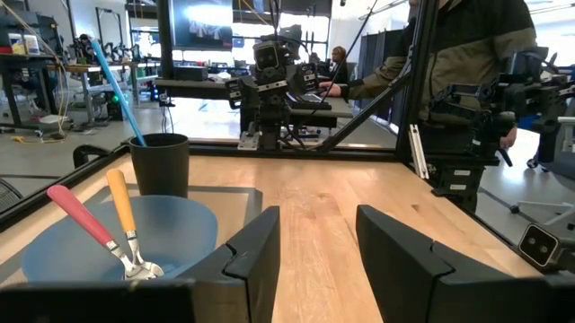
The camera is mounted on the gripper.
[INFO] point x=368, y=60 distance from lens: 522.0 cm
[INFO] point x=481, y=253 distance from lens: 41.2 cm
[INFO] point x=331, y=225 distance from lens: 46.1 cm
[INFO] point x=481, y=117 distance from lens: 78.8 cm
